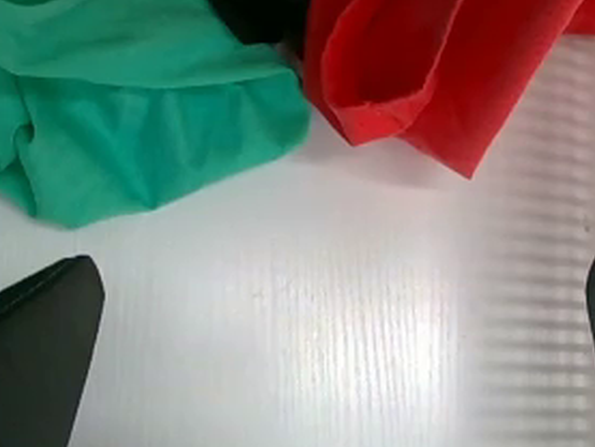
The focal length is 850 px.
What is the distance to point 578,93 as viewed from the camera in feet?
1.415

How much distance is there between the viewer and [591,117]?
429 mm

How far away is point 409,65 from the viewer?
31.2 centimetres

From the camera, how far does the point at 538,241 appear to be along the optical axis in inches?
16.48

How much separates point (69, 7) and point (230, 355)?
0.171 metres

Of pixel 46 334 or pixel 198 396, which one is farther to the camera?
pixel 198 396

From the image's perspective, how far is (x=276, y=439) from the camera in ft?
1.273

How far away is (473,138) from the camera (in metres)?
0.332

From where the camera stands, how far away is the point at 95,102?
361mm

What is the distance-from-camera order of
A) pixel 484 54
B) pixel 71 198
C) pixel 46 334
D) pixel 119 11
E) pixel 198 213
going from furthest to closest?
1. pixel 198 213
2. pixel 71 198
3. pixel 119 11
4. pixel 484 54
5. pixel 46 334

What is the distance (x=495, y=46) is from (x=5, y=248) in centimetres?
23.2

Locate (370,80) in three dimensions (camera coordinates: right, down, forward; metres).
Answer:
(0.029, -0.057, 0.334)

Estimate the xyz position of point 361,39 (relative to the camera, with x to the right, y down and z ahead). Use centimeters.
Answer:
(2.6, -7.5, 33.7)

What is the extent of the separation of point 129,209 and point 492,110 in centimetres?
17.2

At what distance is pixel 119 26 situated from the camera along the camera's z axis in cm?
33.7

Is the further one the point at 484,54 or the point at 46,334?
the point at 484,54

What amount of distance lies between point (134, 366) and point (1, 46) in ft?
0.526

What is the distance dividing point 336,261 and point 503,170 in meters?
0.098

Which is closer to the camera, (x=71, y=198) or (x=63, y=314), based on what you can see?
(x=63, y=314)

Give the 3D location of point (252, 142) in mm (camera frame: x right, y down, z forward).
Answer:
(-20, -37, 382)

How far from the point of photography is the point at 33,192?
14.18 inches

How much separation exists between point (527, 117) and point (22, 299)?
1.146 feet

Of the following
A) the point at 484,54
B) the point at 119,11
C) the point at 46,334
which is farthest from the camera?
the point at 119,11
